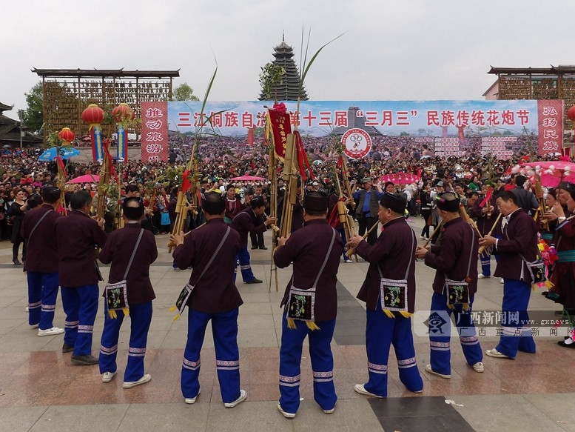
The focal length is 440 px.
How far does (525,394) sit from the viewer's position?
11.0 feet

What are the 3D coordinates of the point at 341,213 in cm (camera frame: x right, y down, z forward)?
(46, -3, 378)

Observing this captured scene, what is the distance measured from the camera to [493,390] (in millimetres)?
3447

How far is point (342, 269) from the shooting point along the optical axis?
797 centimetres

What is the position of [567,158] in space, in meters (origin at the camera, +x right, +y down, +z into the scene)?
(3.49, -0.71, 5.62)

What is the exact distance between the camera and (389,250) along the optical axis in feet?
10.7

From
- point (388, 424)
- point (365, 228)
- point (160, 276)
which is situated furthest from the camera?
point (365, 228)

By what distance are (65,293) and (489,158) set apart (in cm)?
1928

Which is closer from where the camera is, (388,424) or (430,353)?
(388,424)

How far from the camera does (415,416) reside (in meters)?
3.07

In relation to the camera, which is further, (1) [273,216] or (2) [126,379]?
(1) [273,216]

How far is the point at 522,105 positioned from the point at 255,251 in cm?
1814

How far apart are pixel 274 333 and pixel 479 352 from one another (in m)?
1.99

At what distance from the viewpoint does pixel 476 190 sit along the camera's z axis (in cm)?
840

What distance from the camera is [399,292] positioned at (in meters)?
3.28

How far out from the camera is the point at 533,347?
13.7 feet

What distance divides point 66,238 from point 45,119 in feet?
70.0

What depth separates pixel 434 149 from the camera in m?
21.9

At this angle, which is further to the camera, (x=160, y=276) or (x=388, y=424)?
(x=160, y=276)

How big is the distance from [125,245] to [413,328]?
10.2 ft

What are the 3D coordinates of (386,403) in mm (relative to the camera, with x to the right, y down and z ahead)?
(720, 1363, 3235)

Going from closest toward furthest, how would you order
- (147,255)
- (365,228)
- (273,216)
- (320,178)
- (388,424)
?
(388,424) < (147,255) < (273,216) < (365,228) < (320,178)

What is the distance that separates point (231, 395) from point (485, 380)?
205 cm
